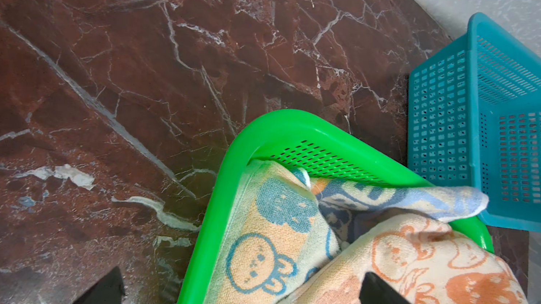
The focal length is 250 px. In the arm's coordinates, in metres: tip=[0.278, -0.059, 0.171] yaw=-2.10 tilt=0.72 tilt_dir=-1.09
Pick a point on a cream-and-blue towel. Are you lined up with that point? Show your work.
Cream-and-blue towel: pixel (255, 232)
Going straight down, the gripper lands at: (167, 225)
Error right in the image ≈ 0.070 m
Error up in the image ≈ -0.004 m
Image right, in the arm's axes = (cos(yaw), sin(yaw)) = (cos(-2.10), sin(-2.10)) = (-0.505, -0.863)
Image up, in the arm's axes = (-sin(yaw), cos(yaw)) = (0.863, -0.505)
Move = error right × image right + error up × image up = 0.070 × (-0.505, -0.863) + (-0.004) × (0.863, -0.505) = (-0.039, -0.058) m
Target = tip + move = (0.278, -0.059) + (-0.039, -0.058) = (0.239, -0.117) m
Distance to move = √((-0.039)² + (-0.058)²) = 0.070 m
Lined up (within 0.02 m)? 0.070 ≥ 0.02, so no
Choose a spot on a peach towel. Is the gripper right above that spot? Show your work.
Peach towel: pixel (439, 281)
Going straight down, the gripper lands at: (167, 225)
Error right in the image ≈ 0.292 m
Error up in the image ≈ -0.069 m
Image right, in the arm's axes = (cos(yaw), sin(yaw)) = (cos(-2.10), sin(-2.10)) = (-0.505, -0.863)
Image up, in the arm's axes = (-sin(yaw), cos(yaw)) = (0.863, -0.505)
Move = error right × image right + error up × image up = 0.292 × (-0.505, -0.863) + (-0.069) × (0.863, -0.505) = (-0.207, -0.217) m
Target = tip + move = (0.278, -0.059) + (-0.207, -0.217) = (0.071, -0.276) m
Distance to move = √((-0.207)² + (-0.217)²) = 0.300 m
Lined up (within 0.02 m)? 0.300 ≥ 0.02, so no
